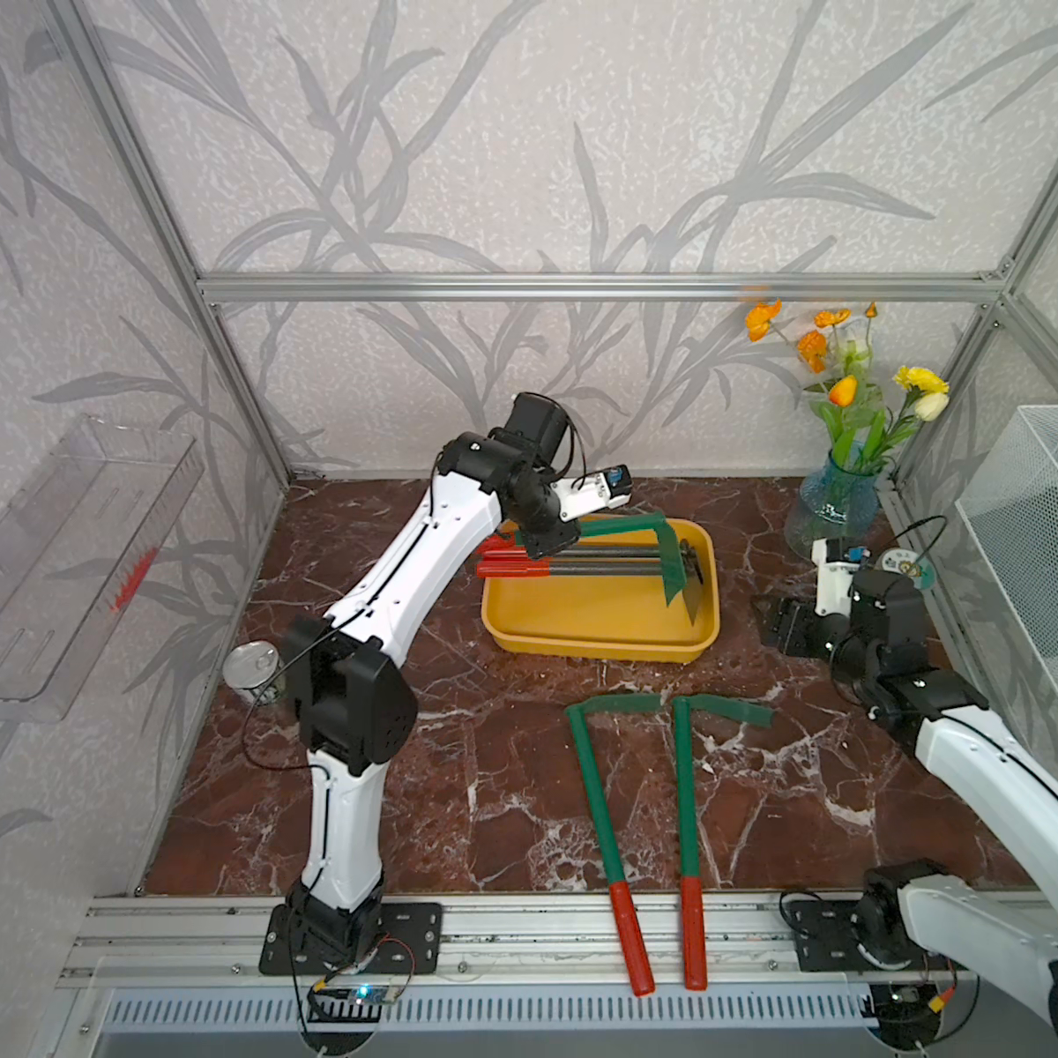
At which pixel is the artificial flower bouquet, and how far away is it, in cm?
(863, 425), 95.8 cm
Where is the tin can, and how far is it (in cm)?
(254, 668), 91.9 cm
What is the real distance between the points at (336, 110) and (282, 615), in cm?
72.2
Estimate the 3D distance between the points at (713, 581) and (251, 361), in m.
0.832
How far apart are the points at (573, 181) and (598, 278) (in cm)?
13.9
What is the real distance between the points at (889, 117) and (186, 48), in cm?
85.2
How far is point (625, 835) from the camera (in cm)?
82.5
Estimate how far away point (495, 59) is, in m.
0.767
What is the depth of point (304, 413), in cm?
116.4
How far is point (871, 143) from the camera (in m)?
0.840
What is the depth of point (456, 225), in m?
0.916
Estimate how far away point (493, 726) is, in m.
0.924
